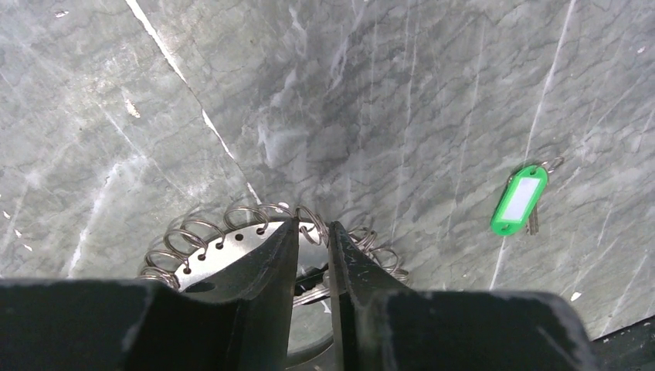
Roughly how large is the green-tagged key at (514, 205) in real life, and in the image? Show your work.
Real size ≈ 4.9 cm
Edges: (498, 234), (540, 164)
Apparent size = sqrt((540 - 498)^2 + (234 - 164)^2) = 82 px
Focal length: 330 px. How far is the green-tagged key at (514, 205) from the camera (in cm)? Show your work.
Depth = focal length * real size / apparent size = 330 * 4.9 / 82 = 19.7 cm
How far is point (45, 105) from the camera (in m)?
0.136
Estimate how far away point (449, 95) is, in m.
0.163
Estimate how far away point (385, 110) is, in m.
0.162
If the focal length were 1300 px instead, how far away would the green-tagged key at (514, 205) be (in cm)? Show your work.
Depth = focal length * real size / apparent size = 1300 * 4.9 / 82 = 77.7 cm
